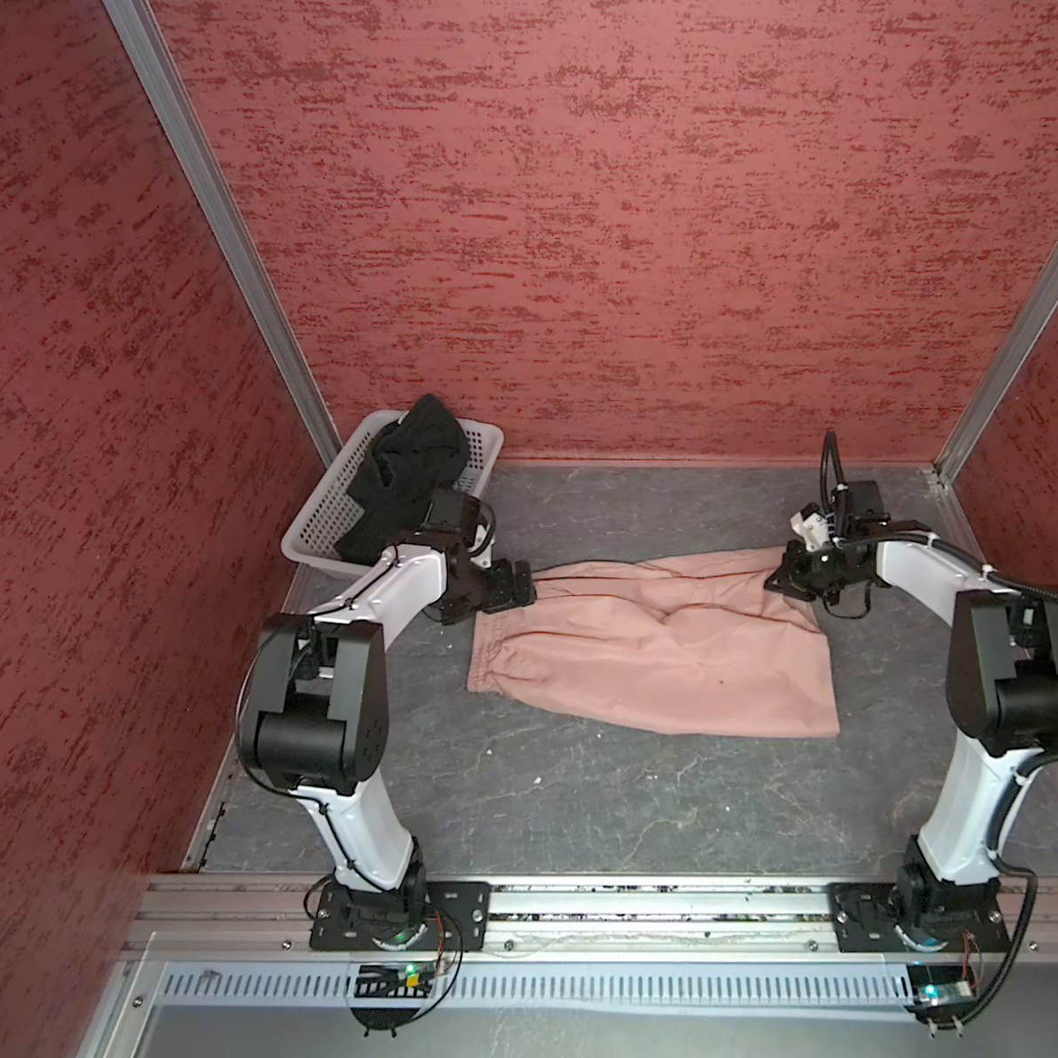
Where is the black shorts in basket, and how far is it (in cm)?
(422, 451), 112.4 cm
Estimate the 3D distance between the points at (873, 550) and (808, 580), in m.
0.16
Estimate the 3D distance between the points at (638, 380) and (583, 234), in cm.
27.5
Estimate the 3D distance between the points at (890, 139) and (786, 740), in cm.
80.6
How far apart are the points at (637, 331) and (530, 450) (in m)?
0.34
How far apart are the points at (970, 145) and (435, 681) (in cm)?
103.4
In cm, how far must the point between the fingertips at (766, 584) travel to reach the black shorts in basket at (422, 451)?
62.9
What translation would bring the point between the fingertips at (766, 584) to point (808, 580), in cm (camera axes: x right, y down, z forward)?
3.4, -1.4, -10.0
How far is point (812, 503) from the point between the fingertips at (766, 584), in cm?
14.2
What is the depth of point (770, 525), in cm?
114.9
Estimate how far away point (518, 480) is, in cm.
121.1
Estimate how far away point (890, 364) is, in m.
1.09
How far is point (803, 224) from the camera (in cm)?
90.4
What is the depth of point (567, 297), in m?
0.99
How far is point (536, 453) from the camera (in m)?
1.26
